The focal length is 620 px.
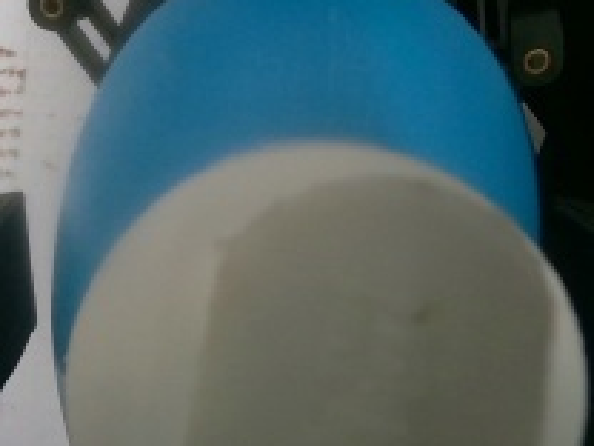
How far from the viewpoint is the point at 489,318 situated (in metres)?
0.066

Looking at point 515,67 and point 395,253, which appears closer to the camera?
point 395,253

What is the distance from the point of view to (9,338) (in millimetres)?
89

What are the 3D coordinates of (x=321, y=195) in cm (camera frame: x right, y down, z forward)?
(0.2, -0.3, 6.1)

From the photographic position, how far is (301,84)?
0.205ft

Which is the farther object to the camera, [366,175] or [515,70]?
[515,70]

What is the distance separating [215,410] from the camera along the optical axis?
0.062 m

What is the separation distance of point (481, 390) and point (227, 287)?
0.093 ft

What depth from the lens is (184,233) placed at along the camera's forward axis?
2.42 inches

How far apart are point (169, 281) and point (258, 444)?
0.018 m

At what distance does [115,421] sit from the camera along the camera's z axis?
0.206 ft

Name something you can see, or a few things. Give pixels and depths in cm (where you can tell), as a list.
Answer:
- white cap (326, 341): 6.2 cm
- blue shoulder (298, 55)

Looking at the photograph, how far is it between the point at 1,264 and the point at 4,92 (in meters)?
0.274

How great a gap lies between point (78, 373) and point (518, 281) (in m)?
0.045

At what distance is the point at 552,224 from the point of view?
9.4 centimetres

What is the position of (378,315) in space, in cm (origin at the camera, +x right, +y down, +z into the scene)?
(0.8, 0.9, 6.3)

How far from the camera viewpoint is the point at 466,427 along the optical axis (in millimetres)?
68

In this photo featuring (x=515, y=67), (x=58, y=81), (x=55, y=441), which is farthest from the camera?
(x=55, y=441)
